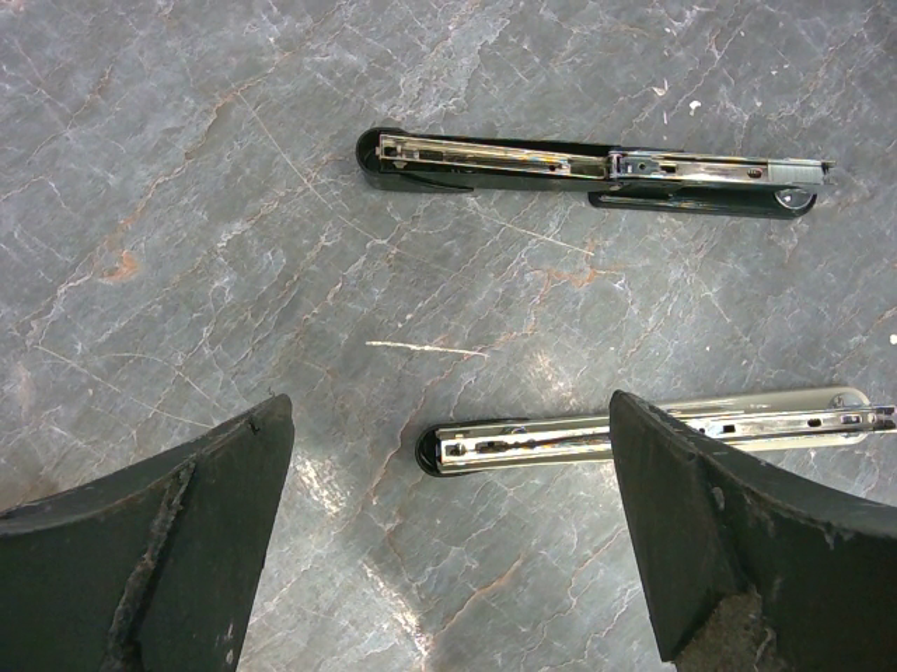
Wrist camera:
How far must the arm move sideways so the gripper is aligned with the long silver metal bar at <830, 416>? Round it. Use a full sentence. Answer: The arm's lateral step to align the jaws with the long silver metal bar at <830, 416> is 0.22 m right.
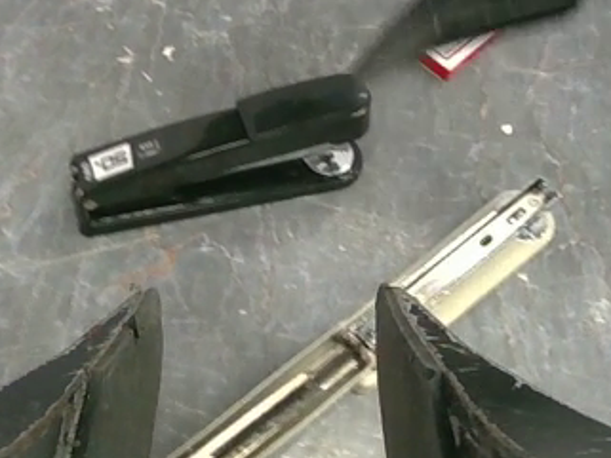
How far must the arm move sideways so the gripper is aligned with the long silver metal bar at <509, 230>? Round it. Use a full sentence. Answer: The arm's lateral step to align the jaws with the long silver metal bar at <509, 230> is 0.12 m right.
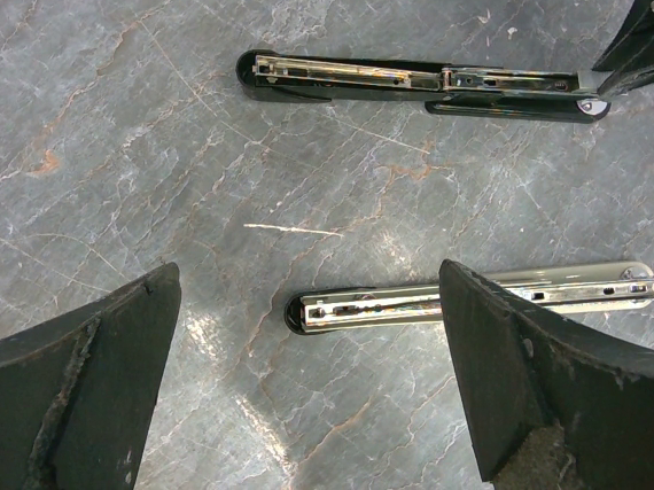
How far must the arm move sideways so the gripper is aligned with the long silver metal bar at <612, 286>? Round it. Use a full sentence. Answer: The arm's lateral step to align the jaws with the long silver metal bar at <612, 286> is 0.21 m right.
